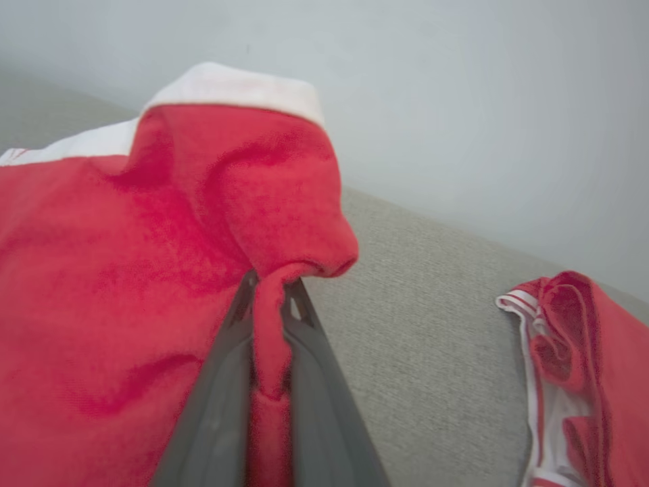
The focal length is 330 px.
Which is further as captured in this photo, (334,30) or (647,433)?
(334,30)

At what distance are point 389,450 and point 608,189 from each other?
391mm

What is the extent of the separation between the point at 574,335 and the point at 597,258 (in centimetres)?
30.7

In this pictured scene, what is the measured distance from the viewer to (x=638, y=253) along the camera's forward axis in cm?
42.0

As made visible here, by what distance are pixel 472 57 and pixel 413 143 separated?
9.5 cm

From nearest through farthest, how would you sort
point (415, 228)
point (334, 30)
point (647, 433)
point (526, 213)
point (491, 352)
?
point (647, 433)
point (491, 352)
point (415, 228)
point (334, 30)
point (526, 213)

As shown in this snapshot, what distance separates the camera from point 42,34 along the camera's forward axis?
1.349ft

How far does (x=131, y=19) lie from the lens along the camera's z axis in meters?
0.381

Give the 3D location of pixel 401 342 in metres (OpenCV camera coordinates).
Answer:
(0.043, 0.056, 0.192)

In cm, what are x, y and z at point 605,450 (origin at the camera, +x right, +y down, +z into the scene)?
(12.1, 8.9, 14.6)

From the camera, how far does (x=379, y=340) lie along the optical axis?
188 mm

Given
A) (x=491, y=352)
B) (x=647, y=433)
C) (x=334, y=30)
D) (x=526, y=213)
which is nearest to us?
(x=647, y=433)

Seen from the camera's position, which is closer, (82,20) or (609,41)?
(609,41)

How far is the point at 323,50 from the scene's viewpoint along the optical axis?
36.6 centimetres

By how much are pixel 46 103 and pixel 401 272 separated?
0.318 m

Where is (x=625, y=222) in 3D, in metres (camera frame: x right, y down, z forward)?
(0.331, -0.023, 0.402)

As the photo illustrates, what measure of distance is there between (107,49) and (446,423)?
0.537 m

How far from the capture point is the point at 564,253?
0.440 meters

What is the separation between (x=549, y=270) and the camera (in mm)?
301

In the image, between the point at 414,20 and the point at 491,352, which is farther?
the point at 414,20

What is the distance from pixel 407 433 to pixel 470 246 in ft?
0.596

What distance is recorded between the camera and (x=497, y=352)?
0.688ft

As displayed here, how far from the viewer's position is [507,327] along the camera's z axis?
0.229 metres
